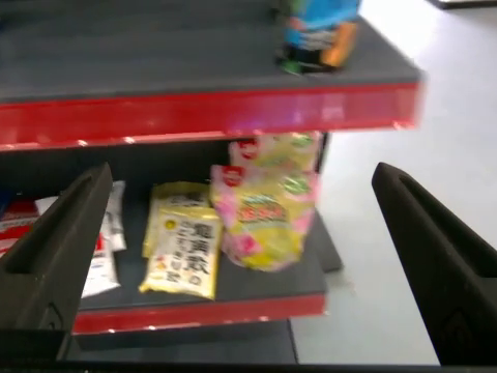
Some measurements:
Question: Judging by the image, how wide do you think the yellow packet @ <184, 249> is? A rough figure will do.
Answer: roughly 12 centimetres

